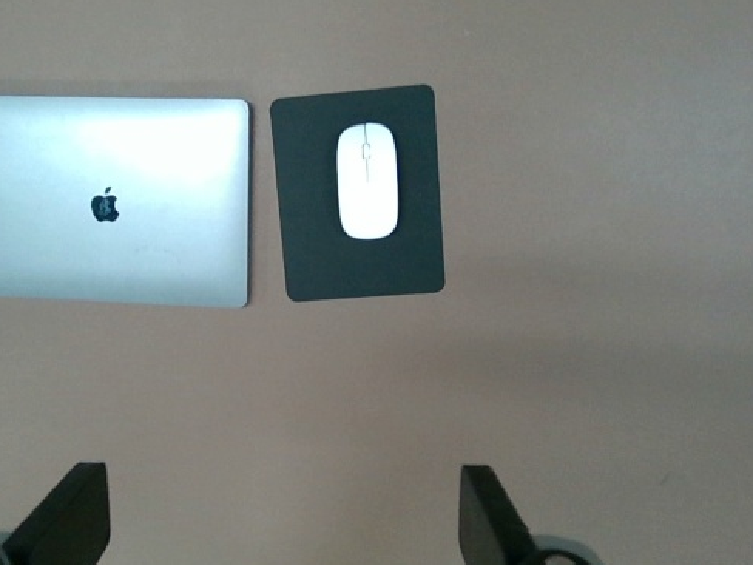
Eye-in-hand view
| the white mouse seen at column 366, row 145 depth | 581 millimetres |
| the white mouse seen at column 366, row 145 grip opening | 57 millimetres |
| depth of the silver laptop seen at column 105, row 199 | 619 millimetres |
